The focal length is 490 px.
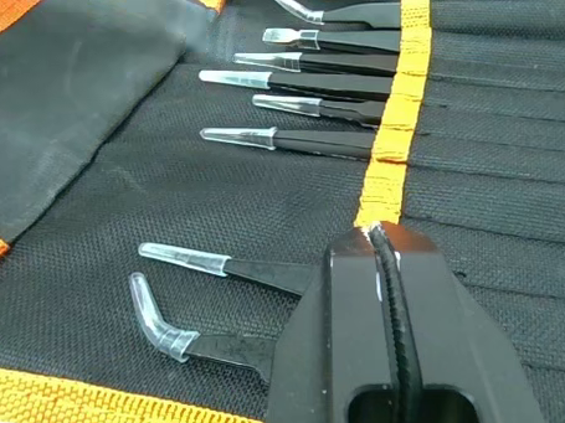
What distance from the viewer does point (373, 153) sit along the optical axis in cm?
13.1

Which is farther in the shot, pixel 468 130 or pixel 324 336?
pixel 468 130

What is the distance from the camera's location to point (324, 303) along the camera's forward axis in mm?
72

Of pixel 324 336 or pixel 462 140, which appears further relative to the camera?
pixel 462 140

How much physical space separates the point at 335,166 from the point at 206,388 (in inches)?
2.61

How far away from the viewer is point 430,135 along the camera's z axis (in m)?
0.132

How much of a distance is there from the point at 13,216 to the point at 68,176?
0.059ft

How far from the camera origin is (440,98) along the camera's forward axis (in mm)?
142

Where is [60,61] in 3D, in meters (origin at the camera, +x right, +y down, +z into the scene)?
(-0.072, -0.049, 0.165)

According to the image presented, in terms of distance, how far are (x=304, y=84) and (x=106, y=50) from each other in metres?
0.071

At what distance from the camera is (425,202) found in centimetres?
11.7

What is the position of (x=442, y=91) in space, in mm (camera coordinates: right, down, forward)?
(49, -37, 144)

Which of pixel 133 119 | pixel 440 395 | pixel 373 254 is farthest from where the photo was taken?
pixel 133 119

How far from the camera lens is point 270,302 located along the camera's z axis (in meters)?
0.107

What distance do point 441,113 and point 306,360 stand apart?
0.099 meters

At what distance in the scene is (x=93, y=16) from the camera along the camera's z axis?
0.177 m

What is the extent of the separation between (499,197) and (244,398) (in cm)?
7.5

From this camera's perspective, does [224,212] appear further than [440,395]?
Yes

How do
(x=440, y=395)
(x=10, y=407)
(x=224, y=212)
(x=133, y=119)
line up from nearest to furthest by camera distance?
(x=440, y=395) → (x=10, y=407) → (x=224, y=212) → (x=133, y=119)

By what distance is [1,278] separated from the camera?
0.400 feet

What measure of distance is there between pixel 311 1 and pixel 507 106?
3.47 inches

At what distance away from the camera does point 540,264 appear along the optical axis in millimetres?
102

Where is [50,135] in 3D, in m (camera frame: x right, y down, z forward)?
(-0.069, -0.023, 0.152)
